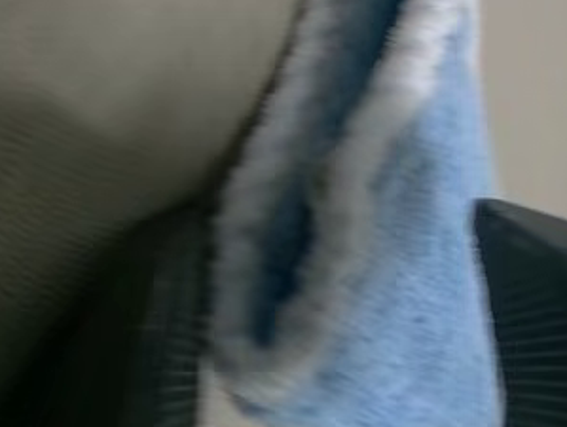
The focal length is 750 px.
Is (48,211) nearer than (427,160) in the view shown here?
Yes

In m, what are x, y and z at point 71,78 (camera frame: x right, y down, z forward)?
(-0.022, -0.014, 0.075)

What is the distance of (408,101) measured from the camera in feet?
0.346

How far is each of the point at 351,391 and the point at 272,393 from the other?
0.036 feet

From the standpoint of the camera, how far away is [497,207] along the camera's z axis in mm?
94

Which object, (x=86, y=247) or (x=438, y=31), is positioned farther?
(x=438, y=31)

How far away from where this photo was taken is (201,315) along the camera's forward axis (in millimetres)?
89

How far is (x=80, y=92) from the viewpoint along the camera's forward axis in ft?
0.253

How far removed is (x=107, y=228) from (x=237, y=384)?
0.98 inches

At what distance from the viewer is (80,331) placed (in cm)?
7.2

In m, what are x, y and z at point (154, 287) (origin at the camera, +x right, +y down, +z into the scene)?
(-0.013, 0.007, 0.077)

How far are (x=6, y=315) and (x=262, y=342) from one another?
0.031 m

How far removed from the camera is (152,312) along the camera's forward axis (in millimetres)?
74

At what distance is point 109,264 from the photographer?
8.1 cm

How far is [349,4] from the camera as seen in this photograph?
0.114 metres

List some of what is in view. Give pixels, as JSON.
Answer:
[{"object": "towel", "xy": [370, 255]}]

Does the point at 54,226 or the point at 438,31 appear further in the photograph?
the point at 438,31

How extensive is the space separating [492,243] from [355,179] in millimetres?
20
